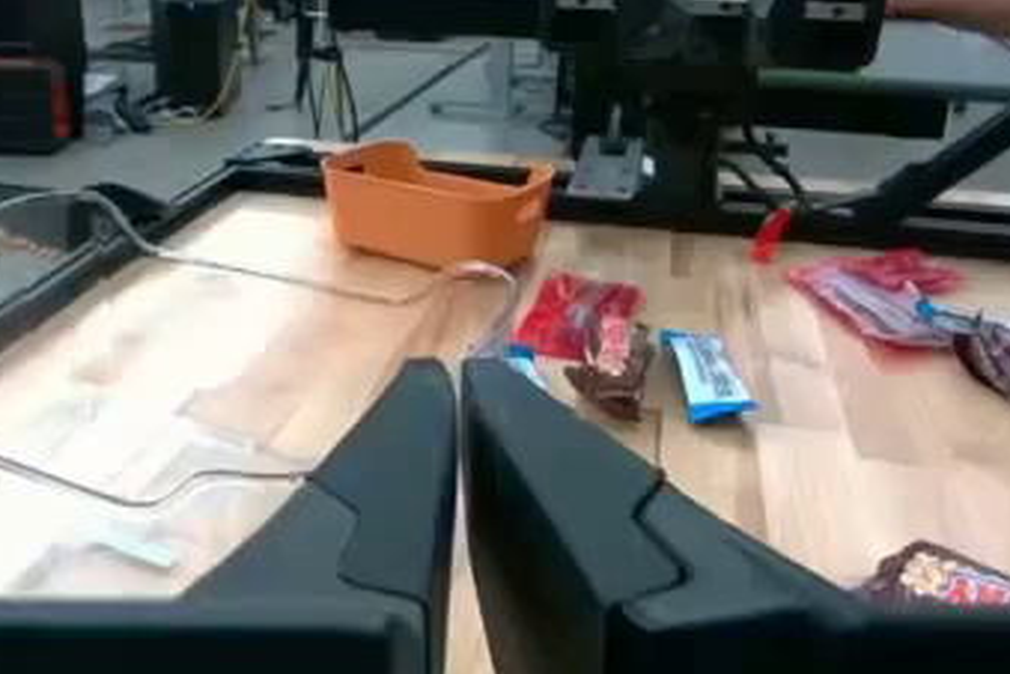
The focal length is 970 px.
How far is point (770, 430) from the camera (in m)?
0.461
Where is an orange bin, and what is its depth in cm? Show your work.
Pixel: (415, 216)
Edges: (325, 189), (540, 224)
Apparent span = sqrt((540 - 325)**2 + (224 - 189)**2) = 218 px
True span ~ 15.2 cm
Depth = focal length * true span / apparent span = 970 * 15.2 / 218 = 67.6 cm
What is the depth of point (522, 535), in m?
0.077
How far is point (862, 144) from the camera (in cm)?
98.1
